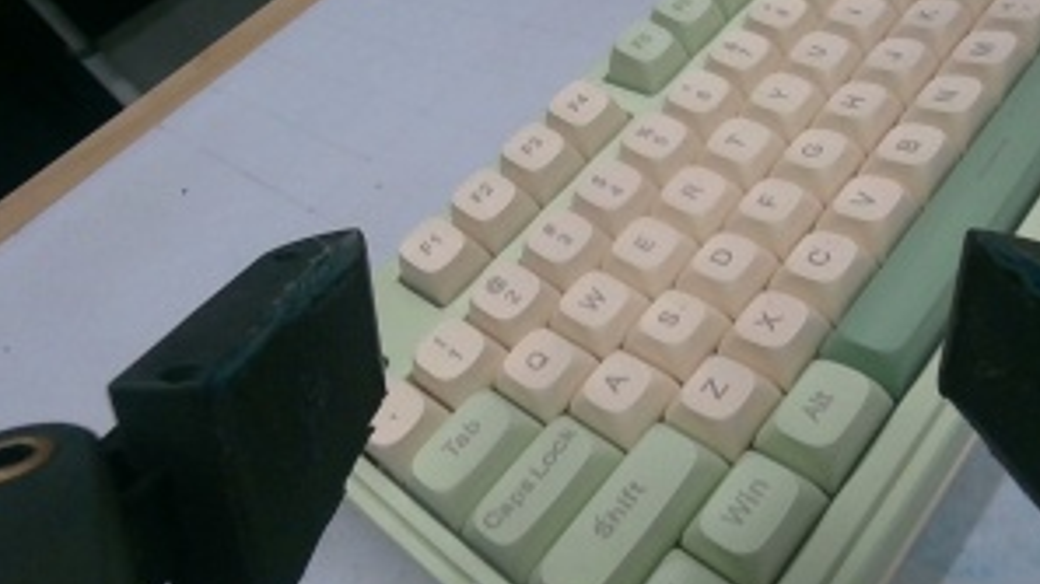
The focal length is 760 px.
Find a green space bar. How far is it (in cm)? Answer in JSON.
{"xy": [887, 333], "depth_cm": 14.8}
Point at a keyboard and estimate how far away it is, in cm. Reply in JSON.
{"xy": [670, 438], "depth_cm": 14.6}
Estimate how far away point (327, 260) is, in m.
0.093
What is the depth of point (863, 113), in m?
0.184
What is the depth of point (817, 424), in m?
0.140
